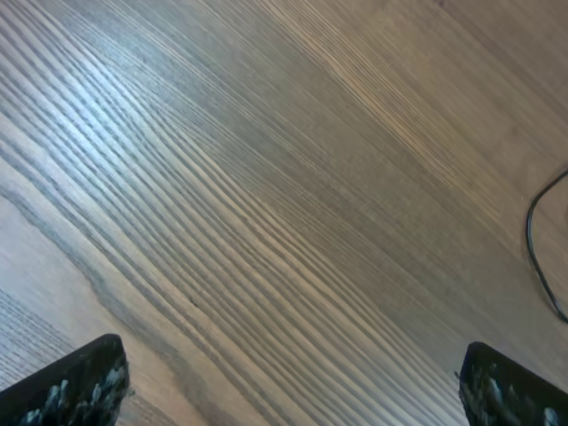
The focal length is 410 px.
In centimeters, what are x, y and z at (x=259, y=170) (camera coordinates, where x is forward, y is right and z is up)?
(30.7, -1.8, 3.2)

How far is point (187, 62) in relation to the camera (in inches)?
12.11

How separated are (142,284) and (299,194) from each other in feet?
0.423

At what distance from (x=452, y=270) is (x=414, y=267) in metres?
0.037

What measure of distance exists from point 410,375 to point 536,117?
27.3cm

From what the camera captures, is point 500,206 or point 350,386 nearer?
point 350,386

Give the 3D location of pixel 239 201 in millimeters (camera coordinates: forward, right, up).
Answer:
(300, -32, 9)

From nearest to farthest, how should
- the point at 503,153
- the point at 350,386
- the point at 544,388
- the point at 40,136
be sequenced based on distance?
the point at 544,388 < the point at 40,136 < the point at 350,386 < the point at 503,153

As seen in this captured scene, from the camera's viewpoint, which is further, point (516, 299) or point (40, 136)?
point (516, 299)

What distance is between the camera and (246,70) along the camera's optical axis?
0.318m

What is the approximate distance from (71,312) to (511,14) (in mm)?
467

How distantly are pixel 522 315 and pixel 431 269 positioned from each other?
97 millimetres

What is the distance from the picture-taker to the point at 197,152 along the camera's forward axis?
298mm

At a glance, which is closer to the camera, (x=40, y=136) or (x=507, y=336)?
(x=40, y=136)

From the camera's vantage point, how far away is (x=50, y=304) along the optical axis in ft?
0.854

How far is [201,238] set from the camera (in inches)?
11.37

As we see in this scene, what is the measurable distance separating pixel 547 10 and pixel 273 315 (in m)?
0.417

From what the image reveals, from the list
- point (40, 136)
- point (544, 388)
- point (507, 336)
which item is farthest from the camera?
point (507, 336)

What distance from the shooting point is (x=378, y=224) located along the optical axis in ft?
1.059

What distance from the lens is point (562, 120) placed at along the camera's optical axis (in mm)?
388

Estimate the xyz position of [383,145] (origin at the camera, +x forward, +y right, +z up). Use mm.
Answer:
(336, 83, 57)

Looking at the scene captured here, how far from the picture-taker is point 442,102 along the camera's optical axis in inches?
14.04

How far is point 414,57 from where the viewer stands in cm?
35.8
